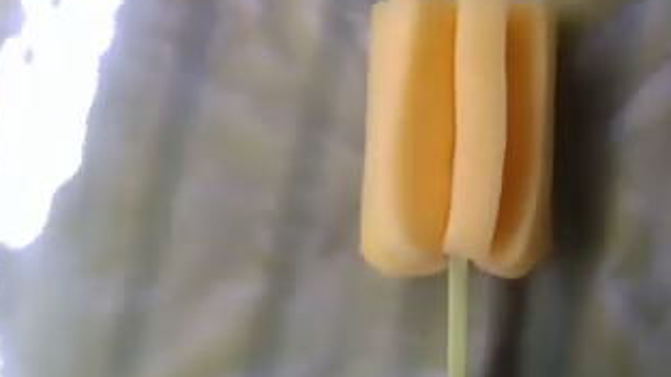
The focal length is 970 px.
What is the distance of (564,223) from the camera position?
0.227 m

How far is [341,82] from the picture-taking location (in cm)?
26.4

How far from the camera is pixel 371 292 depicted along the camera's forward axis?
24.1 cm

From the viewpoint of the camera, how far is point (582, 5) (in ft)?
0.771

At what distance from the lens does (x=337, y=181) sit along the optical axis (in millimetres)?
257
